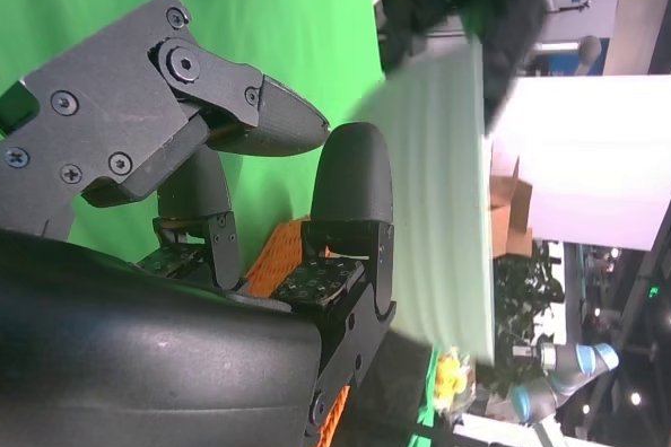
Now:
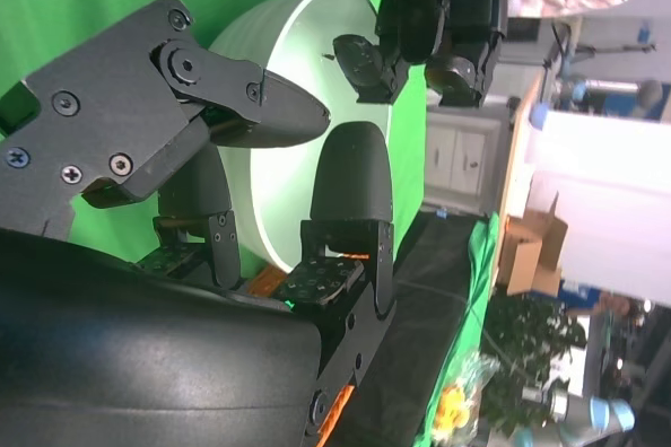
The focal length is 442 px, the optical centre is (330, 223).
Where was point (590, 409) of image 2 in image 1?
[577, 354]
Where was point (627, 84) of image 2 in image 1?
[568, 43]
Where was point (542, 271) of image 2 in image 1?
[514, 234]
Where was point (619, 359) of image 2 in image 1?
[596, 307]
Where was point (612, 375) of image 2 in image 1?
[592, 323]
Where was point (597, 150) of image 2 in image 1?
[549, 110]
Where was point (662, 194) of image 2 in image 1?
[614, 144]
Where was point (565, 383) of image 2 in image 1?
[550, 337]
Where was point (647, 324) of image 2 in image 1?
[617, 269]
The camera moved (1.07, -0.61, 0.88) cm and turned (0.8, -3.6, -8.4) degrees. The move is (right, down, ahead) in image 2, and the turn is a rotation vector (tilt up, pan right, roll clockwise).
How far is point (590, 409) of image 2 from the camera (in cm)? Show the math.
Match in image 1: (577, 354)
Lens distortion: small
Corrected for the turn = (577, 354) rotated by (-0.8, 3.6, 8.4) degrees = (592, 404)
Parallax in y = 404 - 409 = -5 px, too small to triangulate
Depth by eye ≈ 110.9 cm
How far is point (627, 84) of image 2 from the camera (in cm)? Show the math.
Match in image 1: (568, 43)
Lens distortion: small
Corrected for the turn = (568, 43) rotated by (-0.8, 3.6, 8.4) degrees = (628, 83)
Parallax in x = 628 - 627 = 1 px, too small to triangulate
Depth by eye ≈ 233.8 cm
